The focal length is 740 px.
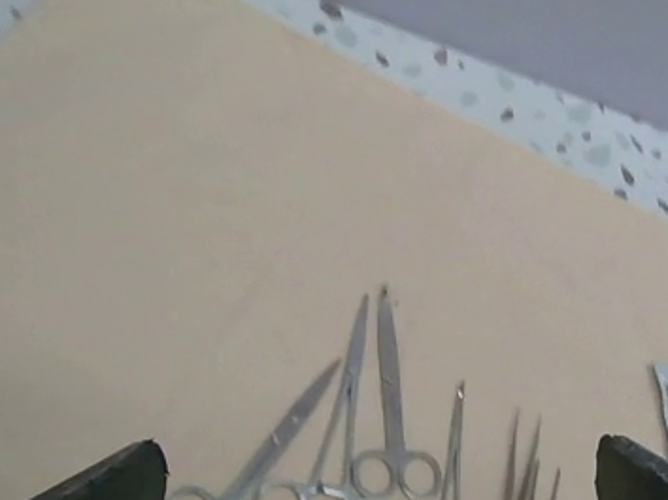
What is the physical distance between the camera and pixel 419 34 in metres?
0.614

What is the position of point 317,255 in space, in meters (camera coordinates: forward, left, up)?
(0.467, 0.009, -0.004)

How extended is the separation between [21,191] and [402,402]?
24.4 cm

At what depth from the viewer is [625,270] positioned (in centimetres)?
53.4

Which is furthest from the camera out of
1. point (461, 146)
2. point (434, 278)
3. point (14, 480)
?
point (461, 146)

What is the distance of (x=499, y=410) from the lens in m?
0.440

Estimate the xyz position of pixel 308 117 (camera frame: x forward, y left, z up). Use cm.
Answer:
(52.3, 1.6, 9.0)

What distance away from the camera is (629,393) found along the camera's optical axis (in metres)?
0.473

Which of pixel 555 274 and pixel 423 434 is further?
pixel 555 274

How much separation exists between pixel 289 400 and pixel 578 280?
23.6 cm

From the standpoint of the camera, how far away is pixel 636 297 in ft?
1.714

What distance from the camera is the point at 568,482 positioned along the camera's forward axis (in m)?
0.426

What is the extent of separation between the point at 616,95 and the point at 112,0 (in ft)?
1.324

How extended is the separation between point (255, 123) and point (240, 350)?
16.5 cm

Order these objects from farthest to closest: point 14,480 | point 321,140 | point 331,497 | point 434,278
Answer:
point 321,140
point 434,278
point 331,497
point 14,480

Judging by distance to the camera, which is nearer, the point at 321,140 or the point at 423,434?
the point at 423,434

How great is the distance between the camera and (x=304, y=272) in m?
0.457

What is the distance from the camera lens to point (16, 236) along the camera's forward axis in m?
0.418

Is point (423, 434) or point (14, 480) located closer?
point (14, 480)

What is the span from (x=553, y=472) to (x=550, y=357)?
79mm

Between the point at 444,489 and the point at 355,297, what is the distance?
0.423 feet

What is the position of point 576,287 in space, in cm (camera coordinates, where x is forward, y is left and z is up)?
(51.1, -17.3, -2.7)

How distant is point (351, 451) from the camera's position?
402mm
